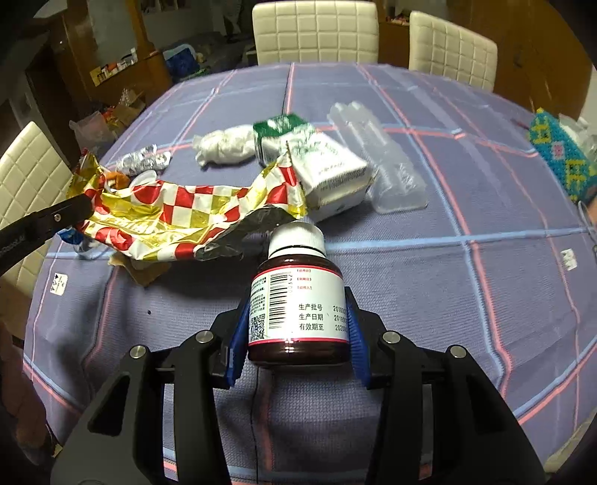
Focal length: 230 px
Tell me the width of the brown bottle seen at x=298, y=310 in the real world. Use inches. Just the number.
1.6
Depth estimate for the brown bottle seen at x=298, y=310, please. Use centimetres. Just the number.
8.2
